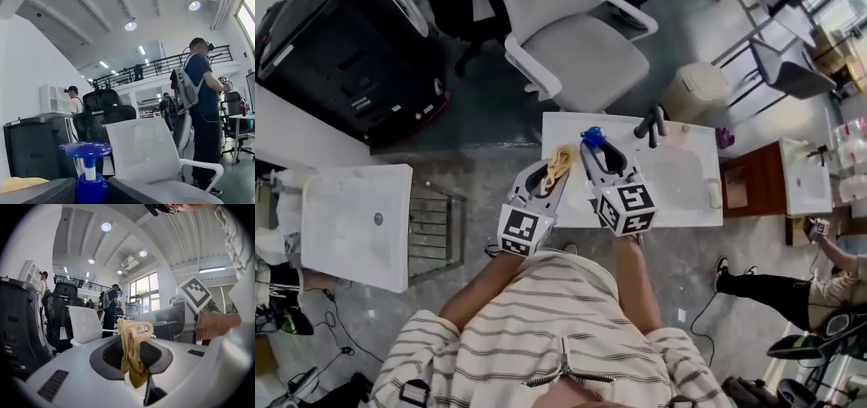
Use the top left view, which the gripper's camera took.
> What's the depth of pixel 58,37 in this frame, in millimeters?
Its depth is about 4980 mm.
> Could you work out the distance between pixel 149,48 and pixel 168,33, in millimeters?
Best guess: 1189 mm.
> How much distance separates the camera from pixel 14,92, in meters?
Close to 1.500 m.
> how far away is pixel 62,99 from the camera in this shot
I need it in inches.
It's about 95.3 in away.
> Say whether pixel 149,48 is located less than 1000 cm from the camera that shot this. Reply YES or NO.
YES.
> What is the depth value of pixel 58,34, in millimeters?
Depth: 4853 mm.
